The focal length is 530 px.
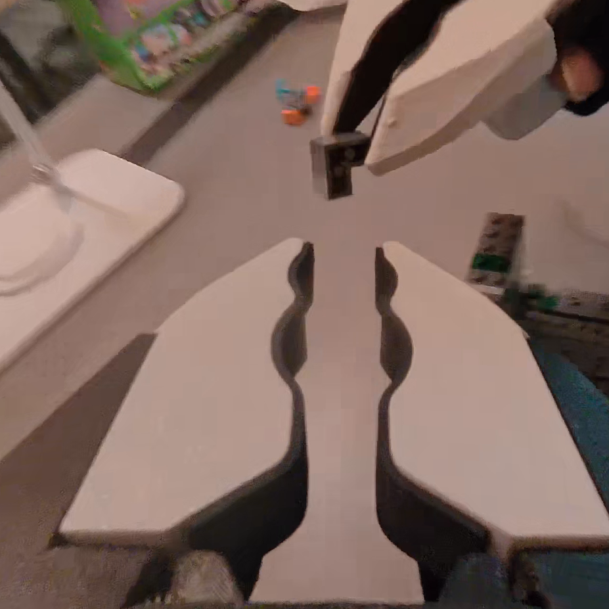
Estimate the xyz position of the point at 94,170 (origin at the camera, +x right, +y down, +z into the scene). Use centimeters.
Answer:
(-18.5, -12.2, 49.0)

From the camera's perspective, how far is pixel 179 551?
0.211 feet

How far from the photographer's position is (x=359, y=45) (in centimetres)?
14.6

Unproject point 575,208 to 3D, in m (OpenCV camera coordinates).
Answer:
(0.167, -0.059, 0.308)

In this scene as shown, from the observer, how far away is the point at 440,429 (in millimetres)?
76

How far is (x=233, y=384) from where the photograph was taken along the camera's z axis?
85 mm

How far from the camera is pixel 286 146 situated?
1.426 feet

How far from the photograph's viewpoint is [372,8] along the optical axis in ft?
0.484

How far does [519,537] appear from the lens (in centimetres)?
6.2

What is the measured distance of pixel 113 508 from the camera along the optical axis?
6.8cm

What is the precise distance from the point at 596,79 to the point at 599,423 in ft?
0.368

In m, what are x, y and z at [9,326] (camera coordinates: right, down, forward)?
(-0.203, 0.014, 0.391)

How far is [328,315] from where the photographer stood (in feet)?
1.042
